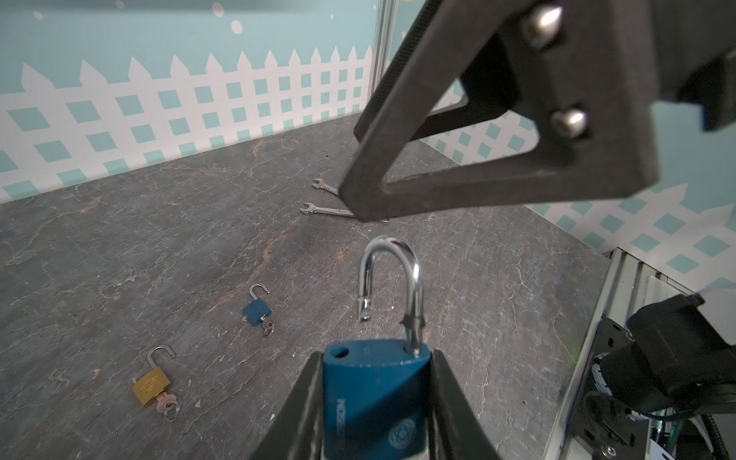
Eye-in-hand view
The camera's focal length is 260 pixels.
Of the point at (370,349) and the point at (160,165), the camera is closer to the point at (370,349).
From where the picture was taken, the point at (672,67) is about 5.0 cm away.
The scene depth at the point at (662,350) is 25.5 cm.
In terms of distance to the camera, between the point at (261,44) and the point at (137,83) the larger belongs to the point at (261,44).
The scene depth at the point at (546,270) is 46.1 cm.
Between the point at (370,349) and the point at (261,44), the distance is 65.0 cm.
